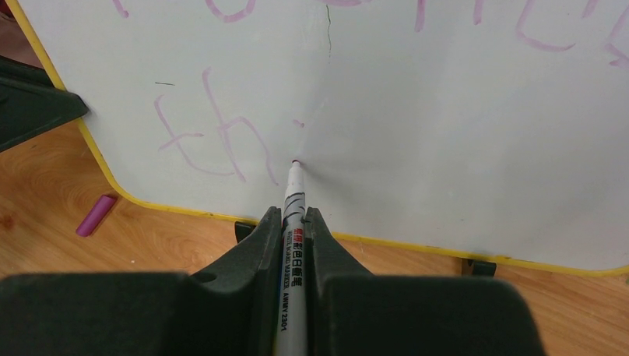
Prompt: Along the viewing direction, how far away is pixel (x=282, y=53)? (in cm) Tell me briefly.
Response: Roughly 15.2 cm from the viewpoint.

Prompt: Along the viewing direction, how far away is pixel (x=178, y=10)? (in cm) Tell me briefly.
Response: Roughly 14.9 cm from the viewpoint.

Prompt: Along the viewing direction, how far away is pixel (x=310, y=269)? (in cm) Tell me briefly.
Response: Roughly 9.7 cm from the viewpoint.

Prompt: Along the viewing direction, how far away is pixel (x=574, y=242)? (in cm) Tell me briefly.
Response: Roughly 18.8 cm from the viewpoint.

